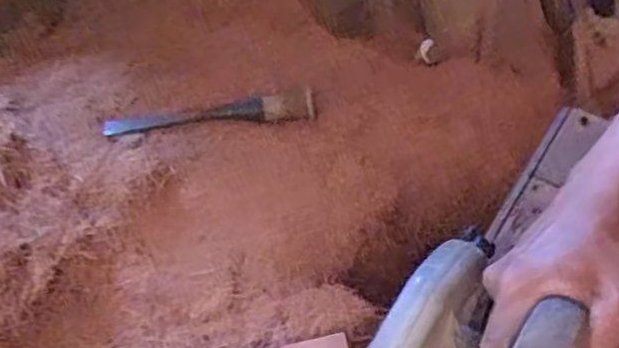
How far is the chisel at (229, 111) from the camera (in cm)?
76.0
